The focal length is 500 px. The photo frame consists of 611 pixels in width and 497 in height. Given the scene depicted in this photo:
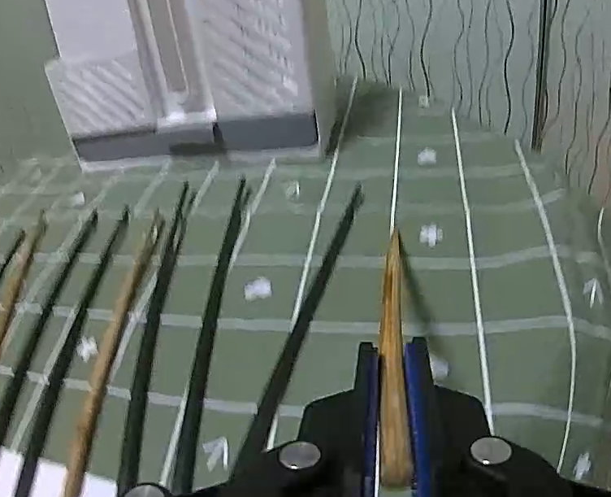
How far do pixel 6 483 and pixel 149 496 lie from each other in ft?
0.682

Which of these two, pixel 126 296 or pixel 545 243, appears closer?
pixel 545 243

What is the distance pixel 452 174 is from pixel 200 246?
0.611ft

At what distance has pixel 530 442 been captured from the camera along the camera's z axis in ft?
0.632

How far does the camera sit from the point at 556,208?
0.945ft

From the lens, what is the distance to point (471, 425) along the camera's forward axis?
0.089 metres

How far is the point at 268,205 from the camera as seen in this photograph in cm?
34.9

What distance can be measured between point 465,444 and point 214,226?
0.277 meters

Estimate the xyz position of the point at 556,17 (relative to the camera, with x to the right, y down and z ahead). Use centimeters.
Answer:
(30.0, -28.9, 51.2)

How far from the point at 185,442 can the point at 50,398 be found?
92 mm

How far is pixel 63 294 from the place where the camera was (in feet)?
1.022

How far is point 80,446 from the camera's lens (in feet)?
0.718

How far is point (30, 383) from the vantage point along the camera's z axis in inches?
10.16

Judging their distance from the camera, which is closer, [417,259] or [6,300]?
[417,259]

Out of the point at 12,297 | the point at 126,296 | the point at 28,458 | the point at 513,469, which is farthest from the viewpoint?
the point at 12,297

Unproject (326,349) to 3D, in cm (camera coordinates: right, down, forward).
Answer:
(1.0, 5.1, 24.9)

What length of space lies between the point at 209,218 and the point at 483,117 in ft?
1.562

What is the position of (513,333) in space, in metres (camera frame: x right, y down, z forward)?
(0.104, 0.043, 0.233)

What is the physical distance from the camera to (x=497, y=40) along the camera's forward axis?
0.579 meters

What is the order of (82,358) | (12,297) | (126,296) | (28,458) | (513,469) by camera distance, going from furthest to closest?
(12,297) > (126,296) > (82,358) > (28,458) > (513,469)

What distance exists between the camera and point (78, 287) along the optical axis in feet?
1.029

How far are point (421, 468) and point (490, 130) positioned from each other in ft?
1.216

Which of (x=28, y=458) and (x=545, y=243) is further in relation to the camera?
(x=545, y=243)
